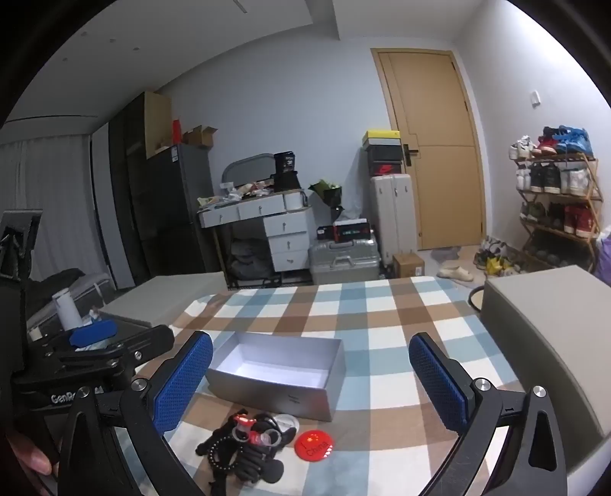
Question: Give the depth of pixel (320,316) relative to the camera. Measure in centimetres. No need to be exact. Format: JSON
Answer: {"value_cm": 50}

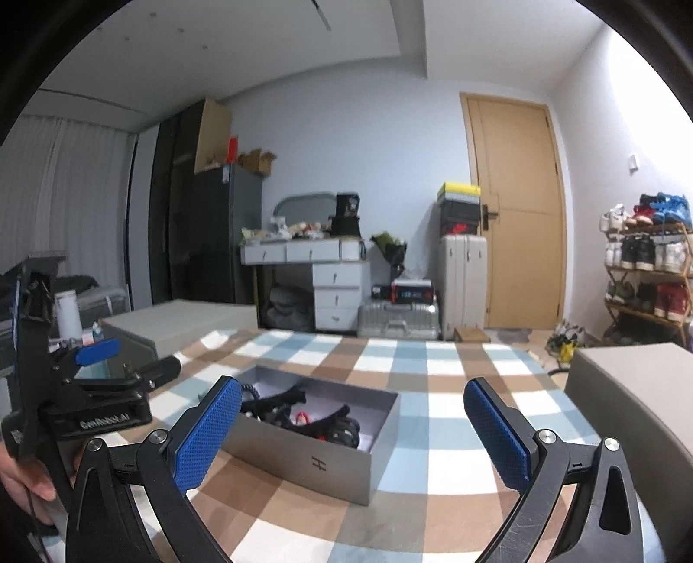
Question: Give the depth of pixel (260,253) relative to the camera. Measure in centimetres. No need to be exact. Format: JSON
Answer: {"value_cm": 189}

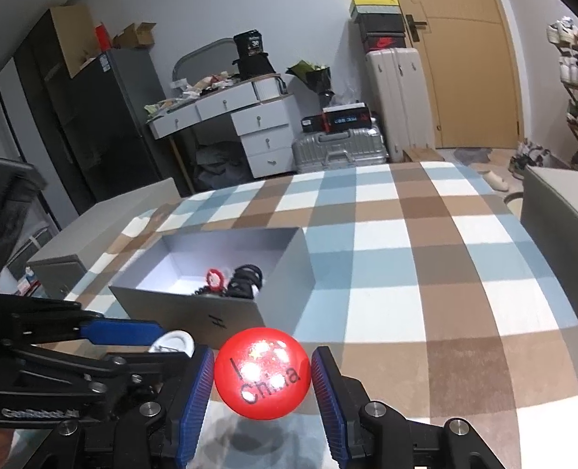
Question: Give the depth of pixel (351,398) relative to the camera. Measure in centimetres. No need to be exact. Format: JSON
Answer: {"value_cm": 8}

